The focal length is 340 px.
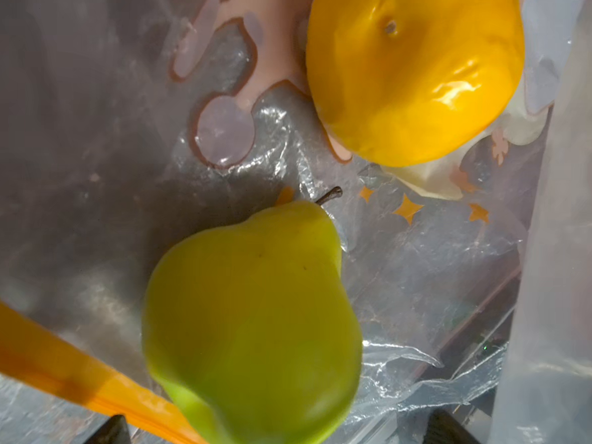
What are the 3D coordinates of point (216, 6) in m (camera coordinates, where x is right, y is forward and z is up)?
(-0.027, 0.116, 0.068)

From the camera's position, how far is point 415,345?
26.7 centimetres

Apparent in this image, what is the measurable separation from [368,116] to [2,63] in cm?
10.5

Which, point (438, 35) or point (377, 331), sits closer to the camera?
point (438, 35)

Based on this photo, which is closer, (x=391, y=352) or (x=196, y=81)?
(x=196, y=81)

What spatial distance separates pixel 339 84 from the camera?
118mm

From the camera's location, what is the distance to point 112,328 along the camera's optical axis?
0.119 metres

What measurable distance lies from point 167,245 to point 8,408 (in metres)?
0.070

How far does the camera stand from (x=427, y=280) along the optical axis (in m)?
0.253

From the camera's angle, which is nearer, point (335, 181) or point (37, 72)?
point (37, 72)

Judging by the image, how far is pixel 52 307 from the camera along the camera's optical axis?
0.106 metres

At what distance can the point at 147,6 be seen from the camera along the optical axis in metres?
0.104

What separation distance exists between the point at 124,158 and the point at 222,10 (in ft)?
0.190

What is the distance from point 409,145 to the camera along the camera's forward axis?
0.118 meters

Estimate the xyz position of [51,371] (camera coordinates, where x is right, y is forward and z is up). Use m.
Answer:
(-0.084, 0.109, -0.048)

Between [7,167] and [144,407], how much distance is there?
98mm

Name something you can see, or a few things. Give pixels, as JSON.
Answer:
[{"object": "green pear", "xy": [248, 330]}]

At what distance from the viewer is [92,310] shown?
0.113 meters
